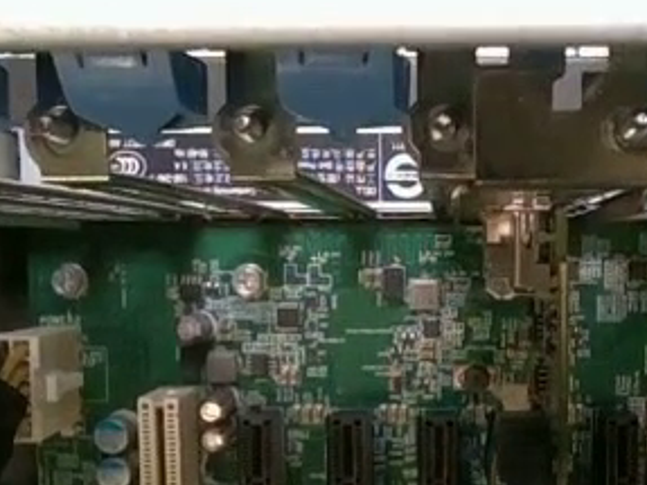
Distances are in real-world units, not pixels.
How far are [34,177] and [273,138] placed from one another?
3.8 cm

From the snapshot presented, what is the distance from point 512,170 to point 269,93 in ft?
0.087

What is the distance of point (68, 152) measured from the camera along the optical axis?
10.0 cm

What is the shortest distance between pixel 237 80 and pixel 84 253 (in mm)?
129

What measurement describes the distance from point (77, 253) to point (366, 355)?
0.070 metres

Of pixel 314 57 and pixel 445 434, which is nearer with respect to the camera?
pixel 314 57

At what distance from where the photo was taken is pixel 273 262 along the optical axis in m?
0.208

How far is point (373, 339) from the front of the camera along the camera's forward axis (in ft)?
0.671

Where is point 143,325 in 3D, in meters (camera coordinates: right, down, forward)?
(-0.041, 0.020, 0.212)

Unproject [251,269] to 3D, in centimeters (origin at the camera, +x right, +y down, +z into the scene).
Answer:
(-1.6, 0.7, 20.9)

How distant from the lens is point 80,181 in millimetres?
104

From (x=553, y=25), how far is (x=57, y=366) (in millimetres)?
170

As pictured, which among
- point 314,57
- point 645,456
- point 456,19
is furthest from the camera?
point 645,456

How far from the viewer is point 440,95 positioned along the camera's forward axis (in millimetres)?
94

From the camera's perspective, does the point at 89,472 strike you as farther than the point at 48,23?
Yes

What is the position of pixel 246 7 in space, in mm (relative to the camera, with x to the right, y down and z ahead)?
(-4, -13, 54)

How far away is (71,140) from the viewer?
3.93 inches

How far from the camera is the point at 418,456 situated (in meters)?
0.199

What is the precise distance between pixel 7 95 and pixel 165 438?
0.383 feet

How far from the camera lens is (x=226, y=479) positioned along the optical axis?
0.680 feet

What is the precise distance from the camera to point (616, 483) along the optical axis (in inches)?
7.51

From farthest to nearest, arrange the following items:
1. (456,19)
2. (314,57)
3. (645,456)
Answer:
1. (645,456)
2. (314,57)
3. (456,19)
